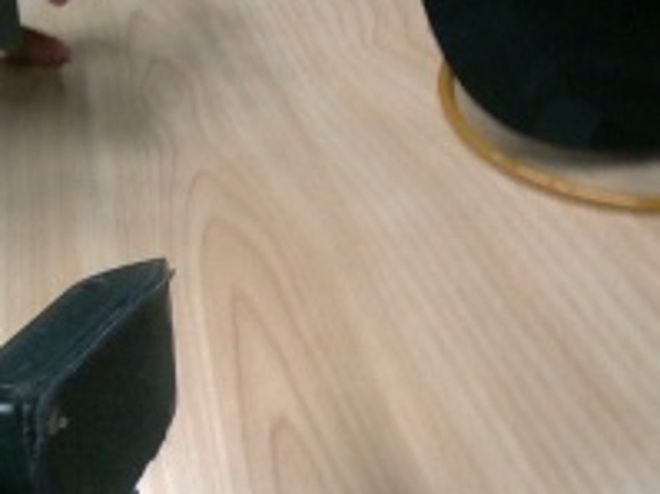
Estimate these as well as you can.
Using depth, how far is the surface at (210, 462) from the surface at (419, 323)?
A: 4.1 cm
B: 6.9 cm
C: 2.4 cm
B
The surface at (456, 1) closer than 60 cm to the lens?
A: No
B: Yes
B
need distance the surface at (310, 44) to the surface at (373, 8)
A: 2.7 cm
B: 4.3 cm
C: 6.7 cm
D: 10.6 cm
B
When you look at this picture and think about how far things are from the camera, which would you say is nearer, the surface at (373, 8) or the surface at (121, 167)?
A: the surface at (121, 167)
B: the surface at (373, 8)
A
